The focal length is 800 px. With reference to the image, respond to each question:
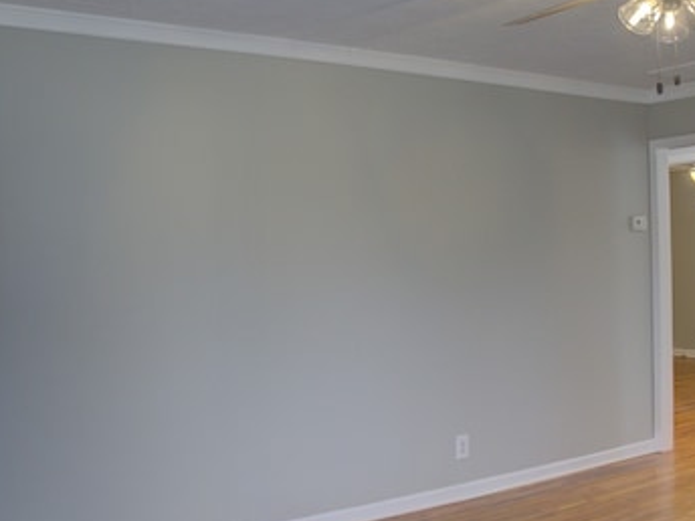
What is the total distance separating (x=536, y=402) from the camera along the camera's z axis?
4.86 metres

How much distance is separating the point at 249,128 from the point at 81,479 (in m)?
1.76

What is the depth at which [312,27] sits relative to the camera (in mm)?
3662

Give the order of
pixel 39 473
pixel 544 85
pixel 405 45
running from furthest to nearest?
1. pixel 544 85
2. pixel 405 45
3. pixel 39 473

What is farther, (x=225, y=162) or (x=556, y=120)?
(x=556, y=120)

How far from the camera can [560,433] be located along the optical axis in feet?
16.3

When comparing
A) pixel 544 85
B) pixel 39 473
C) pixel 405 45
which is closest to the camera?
pixel 39 473

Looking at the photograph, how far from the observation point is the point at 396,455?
4268 mm

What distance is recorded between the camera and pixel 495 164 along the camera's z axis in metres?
4.68

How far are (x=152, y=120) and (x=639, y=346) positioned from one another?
3.57 meters

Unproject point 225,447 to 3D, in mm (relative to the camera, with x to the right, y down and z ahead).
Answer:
(-575, 877, 3751)

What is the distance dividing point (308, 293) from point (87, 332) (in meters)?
1.09

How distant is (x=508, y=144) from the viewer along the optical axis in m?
4.74

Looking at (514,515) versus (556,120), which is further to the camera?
(556,120)

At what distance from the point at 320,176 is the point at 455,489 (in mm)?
1906

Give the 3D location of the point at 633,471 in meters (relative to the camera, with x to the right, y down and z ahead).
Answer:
(1.76, 1.30, 4.97)

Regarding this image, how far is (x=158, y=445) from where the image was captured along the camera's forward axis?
359cm

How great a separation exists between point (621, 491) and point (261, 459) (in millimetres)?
2125

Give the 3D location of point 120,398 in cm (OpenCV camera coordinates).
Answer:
(-100, 61, 350)

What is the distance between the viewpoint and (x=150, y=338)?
11.7ft

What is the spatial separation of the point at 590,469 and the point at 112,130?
3.53 meters

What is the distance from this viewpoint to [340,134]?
4.10 metres
